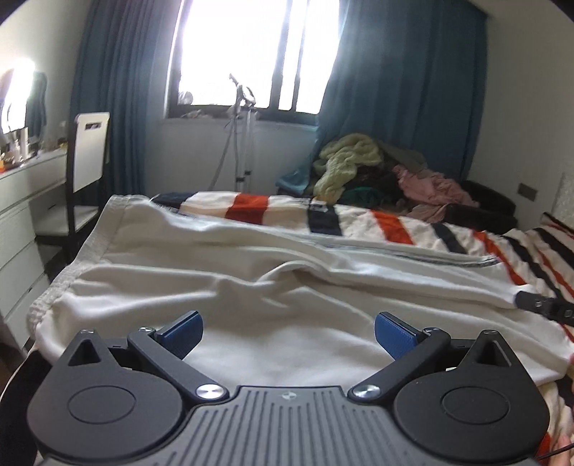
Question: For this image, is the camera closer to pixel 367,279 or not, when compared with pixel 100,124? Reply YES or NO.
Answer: YES

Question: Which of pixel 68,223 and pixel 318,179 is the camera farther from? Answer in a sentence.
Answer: Of pixel 68,223 and pixel 318,179, the one with the larger depth is pixel 318,179.

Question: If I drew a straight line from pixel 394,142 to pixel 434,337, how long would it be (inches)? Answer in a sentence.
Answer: As the crow flies, pixel 394,142 to pixel 434,337 is 75.9 inches.

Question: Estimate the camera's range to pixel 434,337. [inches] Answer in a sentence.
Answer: Pixel 434,337 is at a depth of 3.5 inches.

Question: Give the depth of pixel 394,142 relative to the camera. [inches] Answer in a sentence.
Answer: The distance between the camera and pixel 394,142 comes out to 67.0 inches.

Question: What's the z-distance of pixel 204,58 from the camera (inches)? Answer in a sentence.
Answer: From the lens, pixel 204,58 is about 58.0 inches away.

